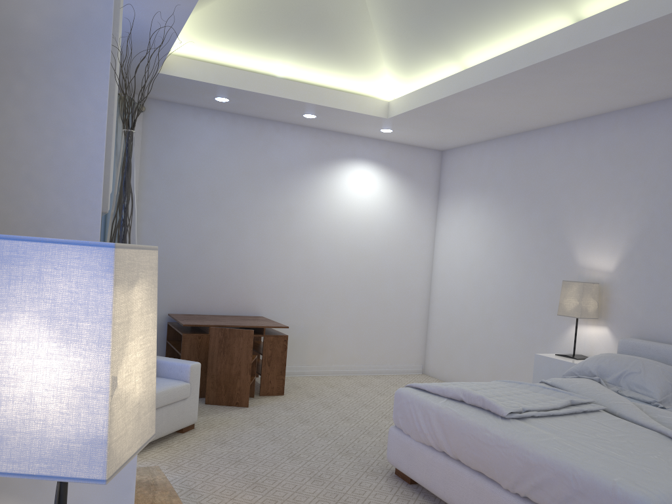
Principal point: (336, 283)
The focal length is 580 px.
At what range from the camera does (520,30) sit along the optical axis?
12.3ft

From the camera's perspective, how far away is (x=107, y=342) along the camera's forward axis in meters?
0.77

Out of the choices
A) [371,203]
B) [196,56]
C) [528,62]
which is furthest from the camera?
[371,203]

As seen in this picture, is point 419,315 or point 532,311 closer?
point 532,311

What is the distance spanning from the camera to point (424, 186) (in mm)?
6398

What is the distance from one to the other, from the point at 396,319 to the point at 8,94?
5.40 metres

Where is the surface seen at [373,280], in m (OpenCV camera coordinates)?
(0.40, -0.03, 6.21)

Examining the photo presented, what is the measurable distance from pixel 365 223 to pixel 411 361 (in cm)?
163

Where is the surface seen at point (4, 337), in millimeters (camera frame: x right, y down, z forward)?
(-436, 72, 765)

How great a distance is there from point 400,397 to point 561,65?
225cm

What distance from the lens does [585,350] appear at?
4.57 m

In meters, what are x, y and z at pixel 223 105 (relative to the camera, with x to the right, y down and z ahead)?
(-1.01, -1.59, 5.20)

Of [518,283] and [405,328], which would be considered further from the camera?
[405,328]

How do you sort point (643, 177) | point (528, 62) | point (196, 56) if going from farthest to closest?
point (196, 56)
point (643, 177)
point (528, 62)

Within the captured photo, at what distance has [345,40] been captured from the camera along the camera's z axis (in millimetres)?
4667

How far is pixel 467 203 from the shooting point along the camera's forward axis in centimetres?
601

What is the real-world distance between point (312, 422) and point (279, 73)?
286 cm

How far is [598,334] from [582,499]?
2.64 m

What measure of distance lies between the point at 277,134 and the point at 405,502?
150 inches

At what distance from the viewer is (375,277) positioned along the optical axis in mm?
6209

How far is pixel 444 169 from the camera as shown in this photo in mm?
6403

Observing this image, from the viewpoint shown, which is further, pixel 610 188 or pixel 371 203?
pixel 371 203

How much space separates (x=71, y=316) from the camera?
77 centimetres
